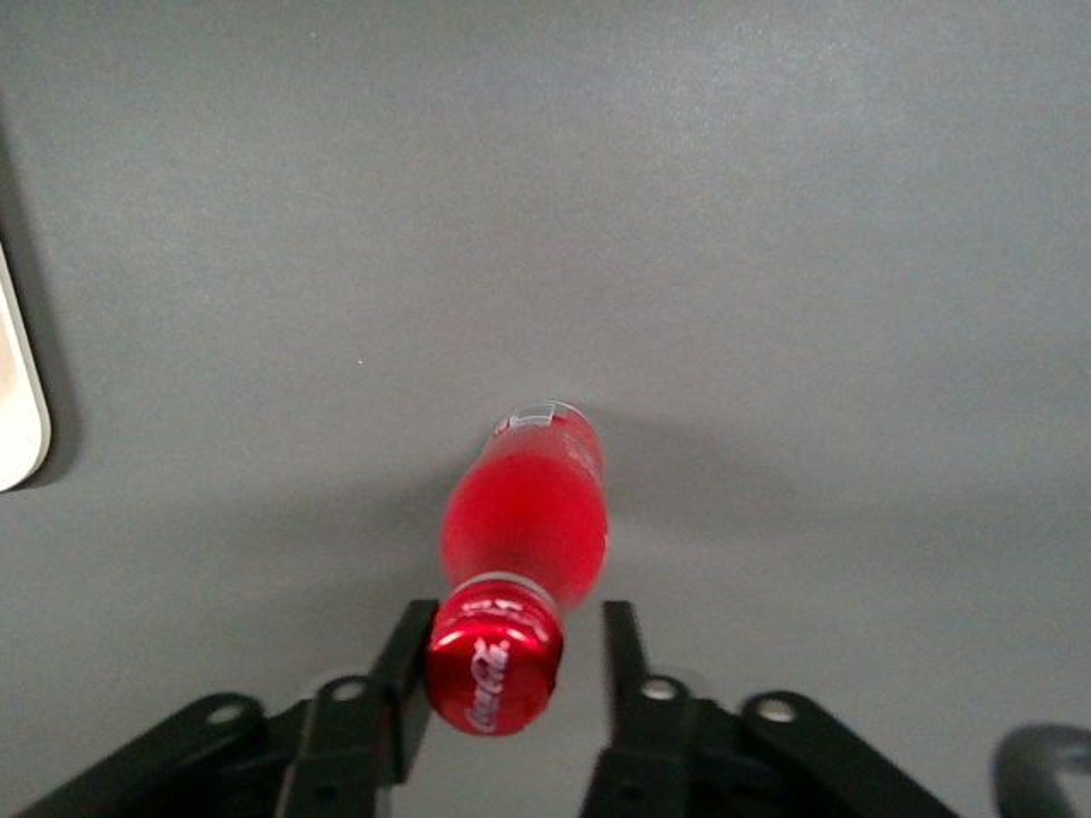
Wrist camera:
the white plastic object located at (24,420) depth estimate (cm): 30
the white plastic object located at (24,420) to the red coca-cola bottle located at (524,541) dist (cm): 28
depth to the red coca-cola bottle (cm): 16
